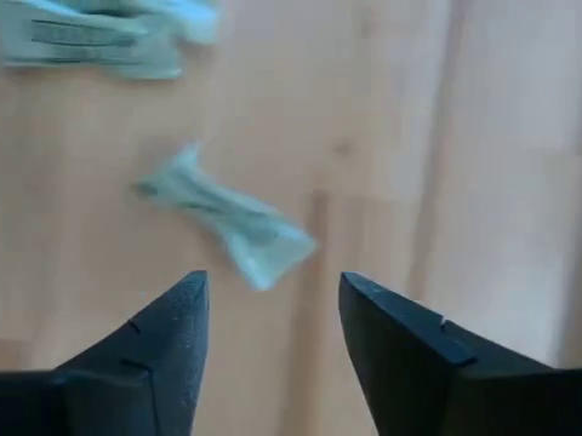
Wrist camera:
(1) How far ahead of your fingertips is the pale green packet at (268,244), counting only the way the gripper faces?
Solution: Close to 1.6 in.
